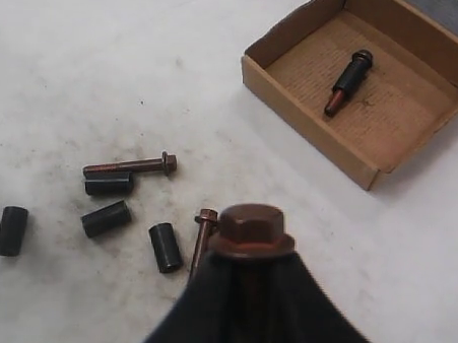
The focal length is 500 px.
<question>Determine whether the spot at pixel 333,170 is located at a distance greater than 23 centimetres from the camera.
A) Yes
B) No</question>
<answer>A</answer>
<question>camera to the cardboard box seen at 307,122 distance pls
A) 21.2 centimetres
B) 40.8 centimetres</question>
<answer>B</answer>
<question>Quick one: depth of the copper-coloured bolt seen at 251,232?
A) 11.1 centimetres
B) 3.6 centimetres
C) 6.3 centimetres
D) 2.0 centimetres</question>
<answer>A</answer>
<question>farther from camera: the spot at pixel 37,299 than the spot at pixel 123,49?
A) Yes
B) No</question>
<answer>B</answer>
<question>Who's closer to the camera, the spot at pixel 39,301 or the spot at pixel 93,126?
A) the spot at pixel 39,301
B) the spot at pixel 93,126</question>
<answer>A</answer>
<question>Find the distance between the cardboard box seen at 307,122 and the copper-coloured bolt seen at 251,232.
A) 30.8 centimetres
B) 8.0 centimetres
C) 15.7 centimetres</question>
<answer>A</answer>
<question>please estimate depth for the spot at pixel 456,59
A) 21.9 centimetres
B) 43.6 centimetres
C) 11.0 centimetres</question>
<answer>B</answer>
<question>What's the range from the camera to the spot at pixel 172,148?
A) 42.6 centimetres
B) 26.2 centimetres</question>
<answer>A</answer>
